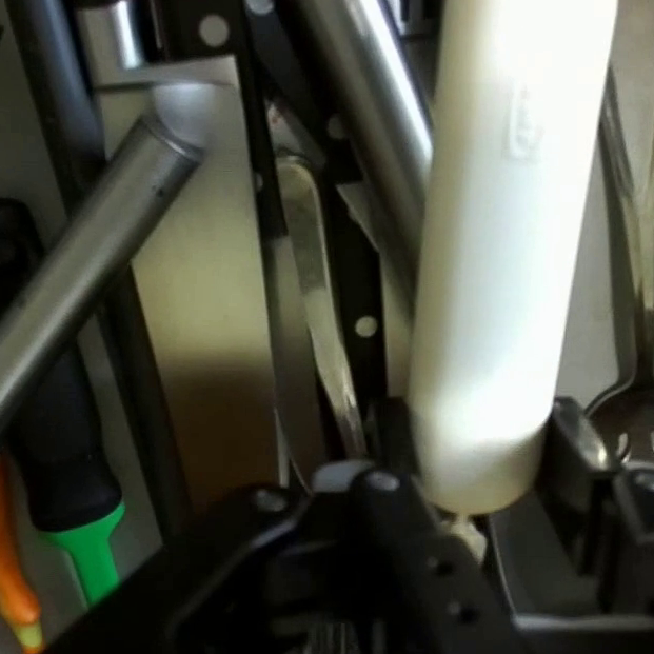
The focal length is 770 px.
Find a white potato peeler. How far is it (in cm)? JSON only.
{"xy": [514, 246], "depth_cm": 13.8}
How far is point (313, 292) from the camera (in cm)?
23.8
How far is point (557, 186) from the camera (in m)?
0.135
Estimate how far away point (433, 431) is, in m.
0.159
